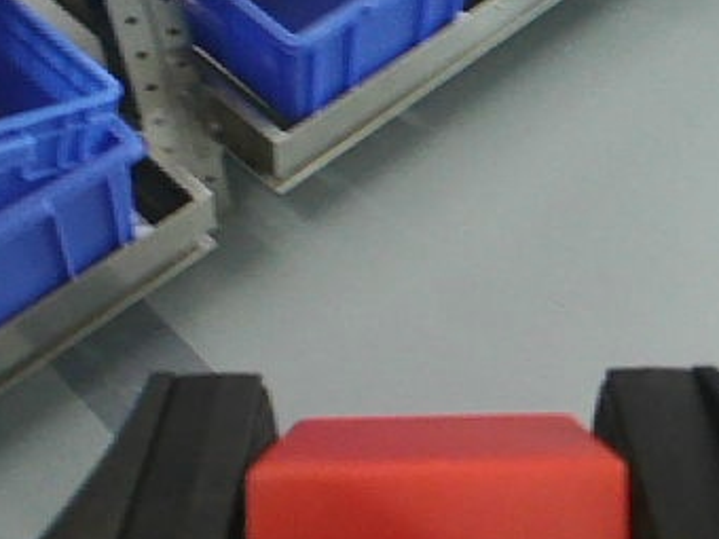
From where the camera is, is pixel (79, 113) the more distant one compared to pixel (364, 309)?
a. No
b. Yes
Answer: a
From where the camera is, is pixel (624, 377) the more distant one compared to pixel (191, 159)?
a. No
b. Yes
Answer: a
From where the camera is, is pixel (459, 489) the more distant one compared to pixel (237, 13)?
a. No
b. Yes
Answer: a
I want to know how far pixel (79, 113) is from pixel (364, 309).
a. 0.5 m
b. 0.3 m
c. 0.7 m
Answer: a
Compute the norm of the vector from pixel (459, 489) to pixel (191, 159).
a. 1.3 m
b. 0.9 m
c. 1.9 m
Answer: a
